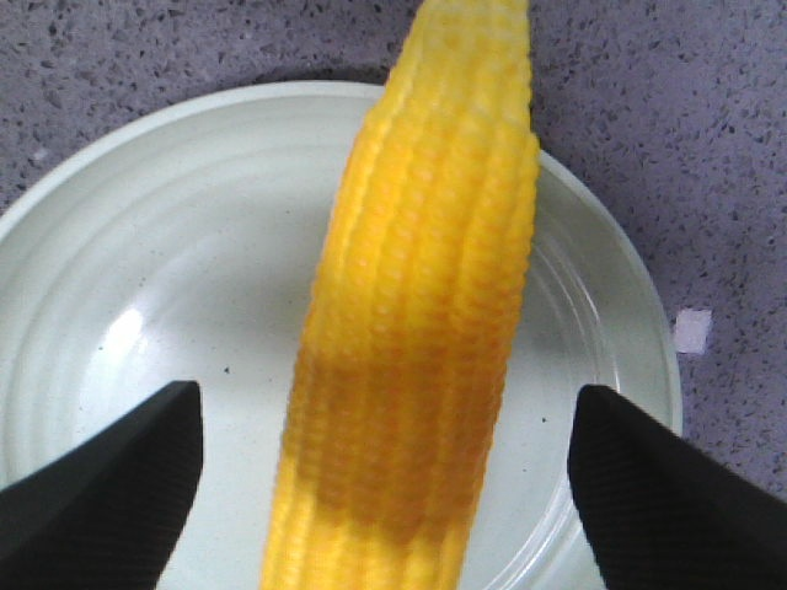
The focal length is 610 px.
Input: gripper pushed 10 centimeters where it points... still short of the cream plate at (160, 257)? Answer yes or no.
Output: no
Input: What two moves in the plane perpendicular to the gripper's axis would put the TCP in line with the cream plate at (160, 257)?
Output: left: 6.1 centimeters, up: 1.8 centimeters
